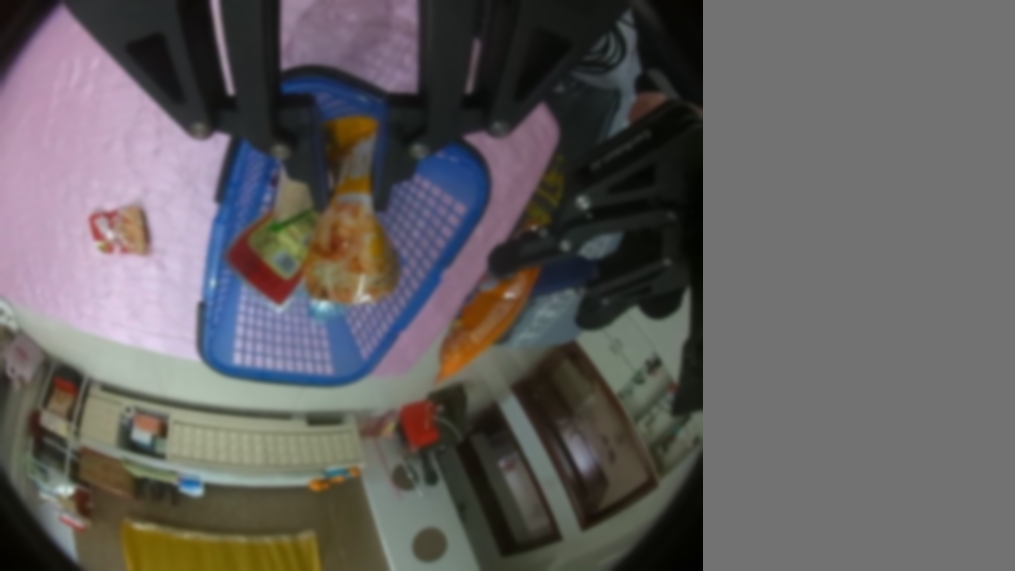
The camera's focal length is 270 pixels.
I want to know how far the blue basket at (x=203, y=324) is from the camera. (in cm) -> 18.6cm
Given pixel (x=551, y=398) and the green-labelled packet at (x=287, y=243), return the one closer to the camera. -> the green-labelled packet at (x=287, y=243)
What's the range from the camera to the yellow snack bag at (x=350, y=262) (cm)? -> 13.1cm
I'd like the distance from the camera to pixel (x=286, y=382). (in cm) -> 24.7cm
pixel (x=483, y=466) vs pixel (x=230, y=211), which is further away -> pixel (x=483, y=466)
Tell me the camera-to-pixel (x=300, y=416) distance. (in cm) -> 142.5cm
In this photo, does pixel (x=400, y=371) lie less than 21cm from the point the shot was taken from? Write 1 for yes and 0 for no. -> 0
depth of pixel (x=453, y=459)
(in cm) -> 235.6cm
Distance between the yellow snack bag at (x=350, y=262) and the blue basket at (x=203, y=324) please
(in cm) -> 13.5cm
